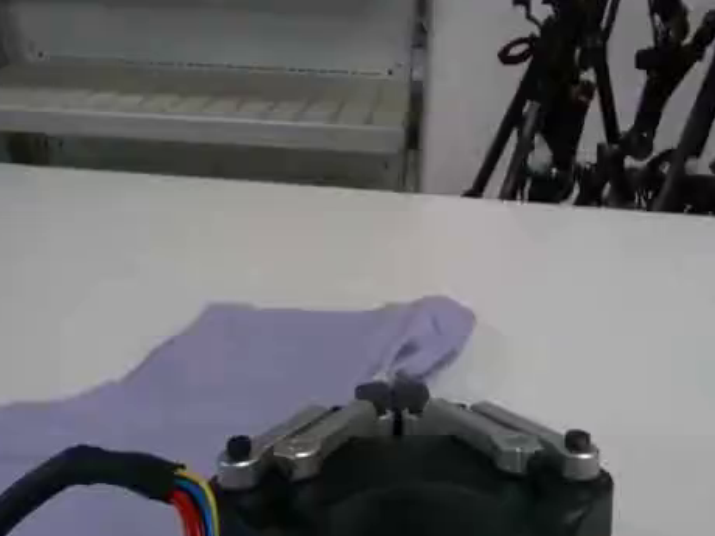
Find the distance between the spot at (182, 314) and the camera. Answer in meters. 0.289 m.
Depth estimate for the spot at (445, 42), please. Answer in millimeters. 1048 mm.
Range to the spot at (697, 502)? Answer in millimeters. 191 mm.
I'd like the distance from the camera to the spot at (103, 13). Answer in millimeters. 1131 mm.
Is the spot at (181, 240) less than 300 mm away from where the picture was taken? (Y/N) N.
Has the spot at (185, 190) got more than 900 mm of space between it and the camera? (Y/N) N.
